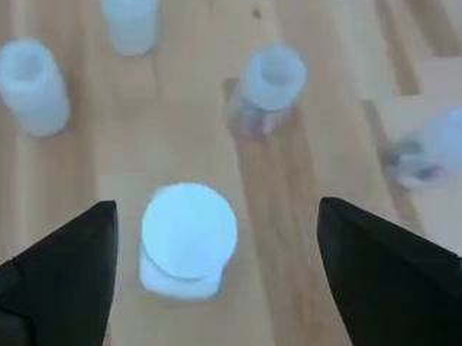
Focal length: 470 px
With the gripper camera fixed, should the labelled white bottle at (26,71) be shifted right or left to centre it horizontally?
right

Is the labelled white bottle over 2 inches across? Reply YES or NO.
NO

